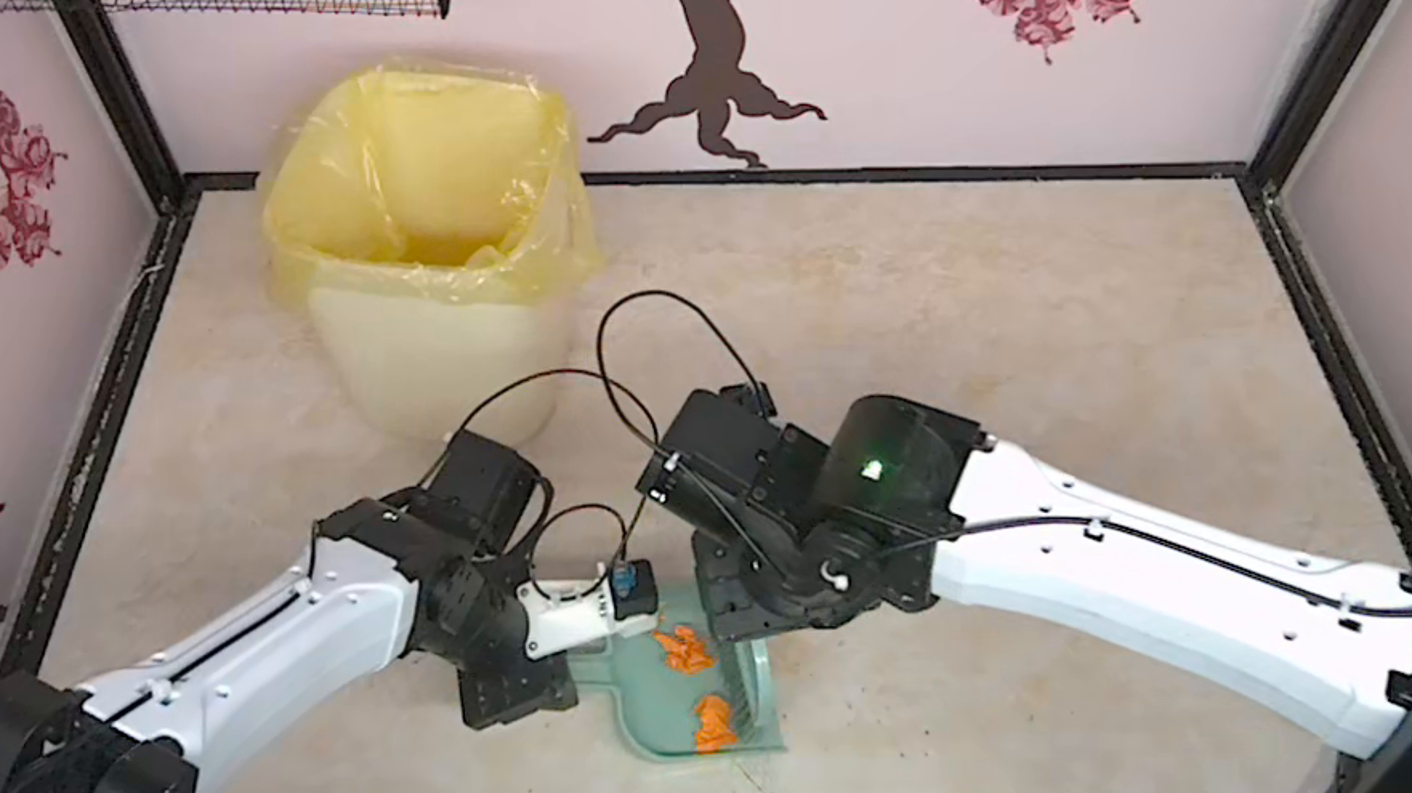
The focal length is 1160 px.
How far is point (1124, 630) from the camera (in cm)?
48.4
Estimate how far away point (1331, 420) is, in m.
1.049
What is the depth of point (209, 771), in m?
0.480
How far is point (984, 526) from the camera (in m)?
0.488
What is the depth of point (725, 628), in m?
0.657
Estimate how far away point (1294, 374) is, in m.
1.081
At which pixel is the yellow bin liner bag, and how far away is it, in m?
(388, 180), 0.999 m
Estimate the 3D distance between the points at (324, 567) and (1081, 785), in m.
0.587
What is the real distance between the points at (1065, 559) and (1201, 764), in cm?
51.0
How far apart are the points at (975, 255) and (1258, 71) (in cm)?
36.9
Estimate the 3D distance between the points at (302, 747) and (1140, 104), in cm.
99.8
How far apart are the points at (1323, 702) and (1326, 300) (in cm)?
87.4
